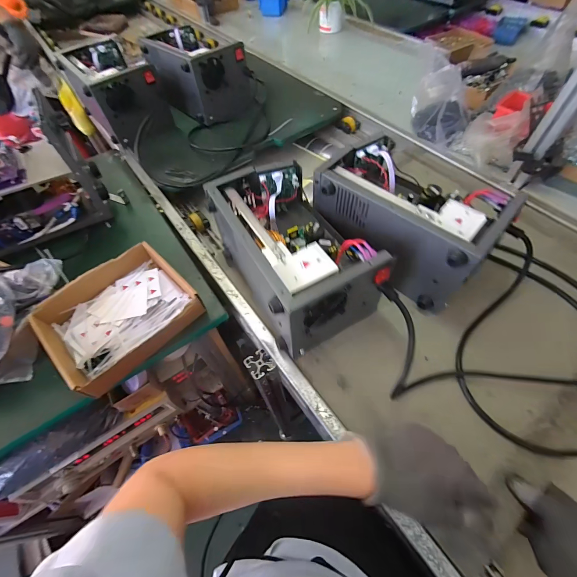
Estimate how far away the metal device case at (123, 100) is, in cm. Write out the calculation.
Edge pixels: (67, 49), (135, 149)
Physical size ~ 34.3 cm
Size in pixels = sqrt((135 - 67)**2 + (149 - 49)**2) = 121 px
Focal length ~ 300 px
Distance = focal length * physical size / size in pixels = 300 * 34.3 / 121 = 85.0 cm
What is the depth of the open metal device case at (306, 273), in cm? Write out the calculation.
Edge pixels: (247, 166), (344, 330)
Physical size ~ 31.0 cm
Size in pixels = sqrt((344 - 247)**2 + (330 - 166)**2) = 191 px
Distance = focal length * physical size / size in pixels = 300 * 31.0 / 191 = 48.7 cm
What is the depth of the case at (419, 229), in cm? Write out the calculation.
Edge pixels: (332, 156), (475, 272)
Physical size ~ 31.8 cm
Size in pixels = sqrt((475 - 332)**2 + (272 - 156)**2) = 184 px
Distance = focal length * physical size / size in pixels = 300 * 31.8 / 184 = 51.8 cm
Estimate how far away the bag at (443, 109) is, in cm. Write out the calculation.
Edge pixels: (447, 65), (447, 145)
Physical size ~ 19.0 cm
Size in pixels = 145 - 65 = 80 px
Distance = focal length * physical size / size in pixels = 300 * 19.0 / 80 = 71.2 cm
